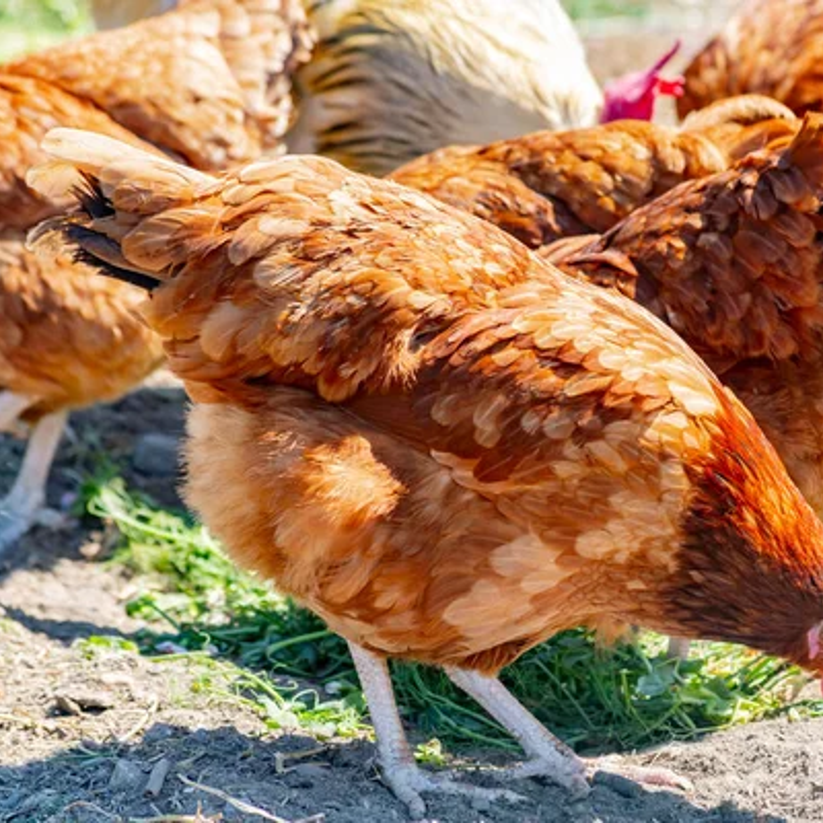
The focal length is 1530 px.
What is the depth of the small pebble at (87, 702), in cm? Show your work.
Edge pixels: (53, 705), (112, 700)
Physical size ≈ 14.5 cm
Size in the image = √((112 - 53)² + (705 - 700)²) = 59 px
Distance = focal length × physical size / size in the image = 1530 × 14.5 / 59 = 376.0 cm
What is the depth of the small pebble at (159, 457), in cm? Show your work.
Edge pixels: (131, 454), (180, 454)
Physical size ≈ 17.3 cm
Size in the image = 180 - 131 = 49 px
Distance = focal length × physical size / size in the image = 1530 × 17.3 / 49 = 540.2 cm
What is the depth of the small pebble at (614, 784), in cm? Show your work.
Edge pixels: (594, 773), (641, 794)
Physical size ≈ 11.8 cm
Size in the image = √((641 - 594)² + (794 - 773)²) = 51 px
Distance = focal length × physical size / size in the image = 1530 × 11.8 / 51 = 354.0 cm
